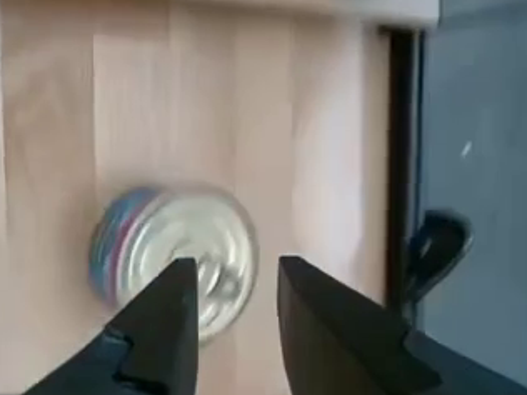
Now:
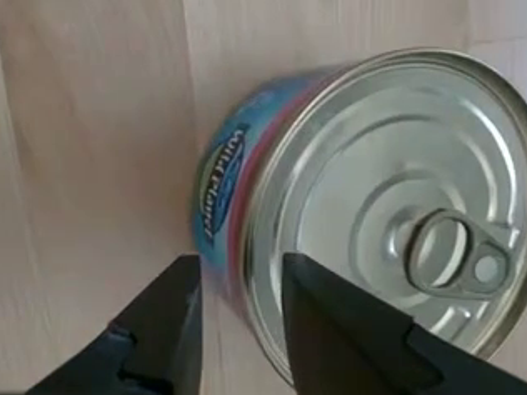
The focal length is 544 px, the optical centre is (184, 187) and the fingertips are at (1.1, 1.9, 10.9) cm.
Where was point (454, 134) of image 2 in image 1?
[209, 222]
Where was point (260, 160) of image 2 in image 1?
[123, 235]
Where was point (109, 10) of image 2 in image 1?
[59, 149]
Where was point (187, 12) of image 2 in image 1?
[97, 151]
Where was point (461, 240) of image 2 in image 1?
[216, 274]
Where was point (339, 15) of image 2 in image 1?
[169, 157]
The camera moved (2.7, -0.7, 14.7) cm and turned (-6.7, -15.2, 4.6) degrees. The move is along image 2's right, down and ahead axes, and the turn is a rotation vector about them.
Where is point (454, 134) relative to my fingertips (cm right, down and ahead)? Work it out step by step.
Same point in image 1: (209, 222)
Lens distortion: small
With the camera's turn undone = (209, 222) rotated by (6.7, 15.2, -4.6) degrees = (359, 150)
Disparity in x = 359 − 454 = -95 px
Pixels from centre = 359 − 184 = 175 px
Depth = (focal length × move right − pixels from centre × move ahead) / disparity = (544 × 2.7 − 175 × 14.7) / (-95) = (1468.8 − 2572.5) / (-95) = -1103.7 / (-95) = 11.6 cm
Right of the camera = (x − centre x) × depth / focal length = (454 − 184) × 11.6 / 544 = 5.8 cm
Down from the camera = (y − centre y) × depth / focal length = (134 − 187) × 11.6 / 544 = -1.1 cm
Offset = (right, down, depth) − fingertips = (5.8, -1.1, 11.6) − (1.1, 1.9, 10.9) = (4.7, -3.0, 0.7) cm
If I closed now, would that point be between the fingertips? no
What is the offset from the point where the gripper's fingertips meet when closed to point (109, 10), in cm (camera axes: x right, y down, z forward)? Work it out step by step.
Same point in image 1: (59, 149)
Lens distortion: small
With the camera's turn undone = (59, 149) rotated by (6.7, 15.2, -4.6) degrees = (200, 90)
Disparity in x = 200 − 109 = 91 px
Pixels from centre = 200 − 184 = 16 px
Depth = (focal length × move right − pixels from centre × move ahead) / disparity = (544 × 2.7 − 16 × 14.7) / 91 = (1468.8 − 235.2) / 91 = 1233.6 / 91 = 13.6 cm
Right of the camera = (x − centre x) × depth / focal length = (109 − 184) × 13.6 / 544 = -1.9 cm
Down from the camera = (y − centre y) × depth / focal length = (10 − 187) × 13.6 / 544 = -4.4 cm
Offset = (right, down, depth) − fingertips = (-1.9, -4.4, 13.6) − (1.1, 1.9, 10.9) = (-3.0, -6.3, 2.7) cm
If I closed now, would that point be between the fingertips? no
